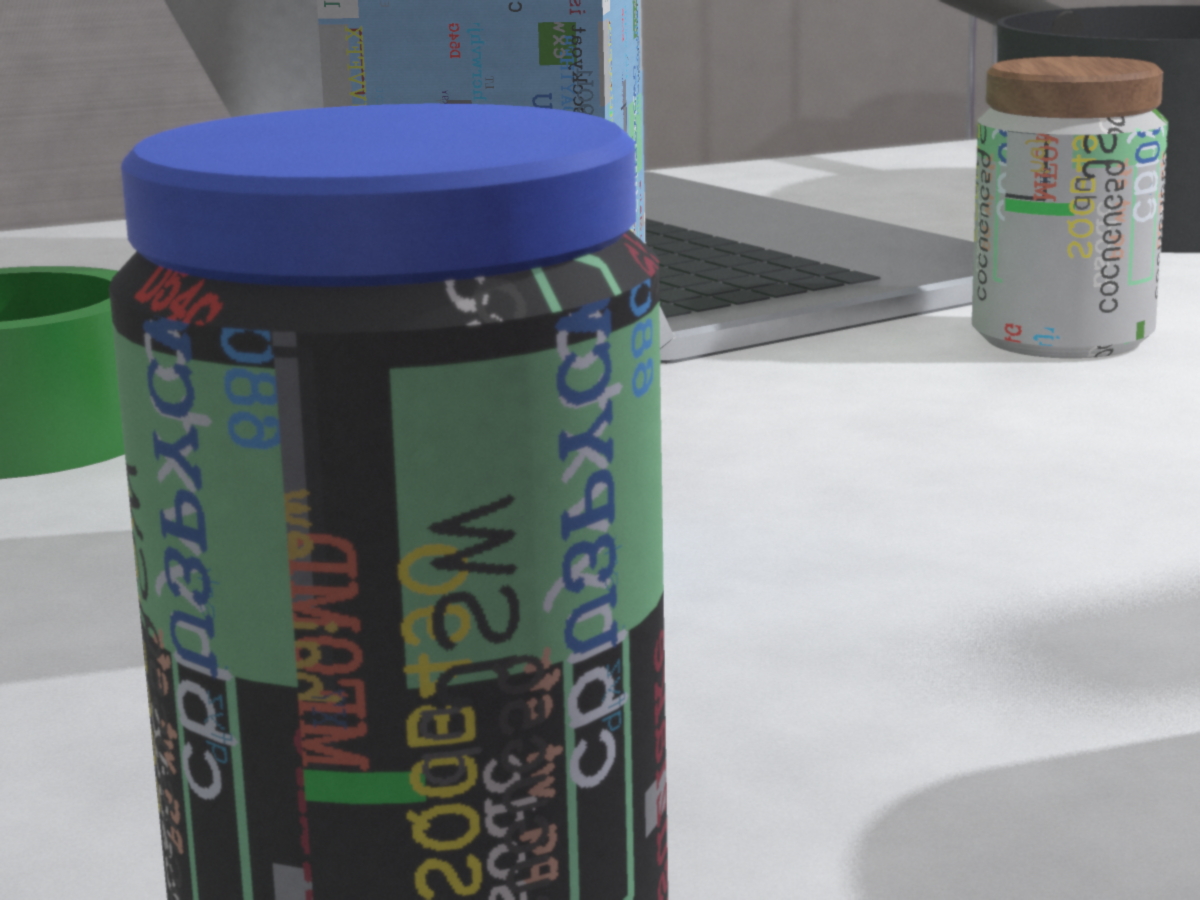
which one is more distant the jar near (1069, 206) or pixel (31, 151)
Answer: pixel (31, 151)
How much distance separates the camera from pixel (565, 61) in cm? Just the number.
Answer: 49.3
What depth would a depth sensor at the camera report for pixel (489, 321) in cm? Just the number.
Answer: 28.0
Depth of pixel (332, 803) from the viewer in cm? Just the number.
Answer: 29.8
the depth at pixel (434, 247) in cm? Just the number.
Answer: 27.8
For the log: distance between pixel (533, 357) and the jar near (1069, 206) in cm? Just the number.
Answer: 49.4
Camera-to-pixel (533, 357) range in cm? Just the number.
Answer: 28.5
